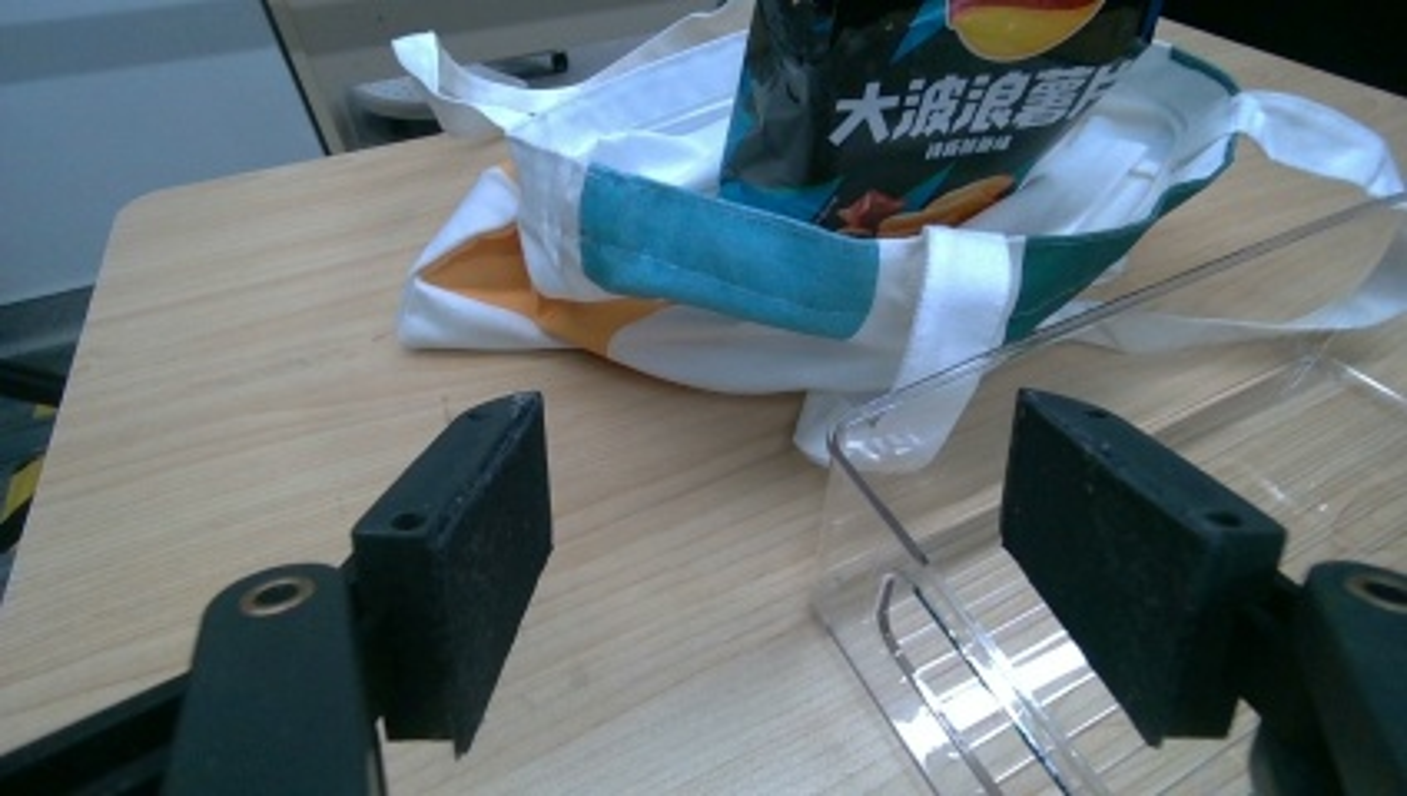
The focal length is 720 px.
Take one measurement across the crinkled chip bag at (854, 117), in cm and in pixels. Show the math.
Physical span ≈ 12.5 cm
Edges: (731, 117), (1076, 117)
Apparent span = 1076 - 731 = 345 px
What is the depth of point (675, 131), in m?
0.37
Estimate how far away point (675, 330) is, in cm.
25.8
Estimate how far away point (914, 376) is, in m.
0.20
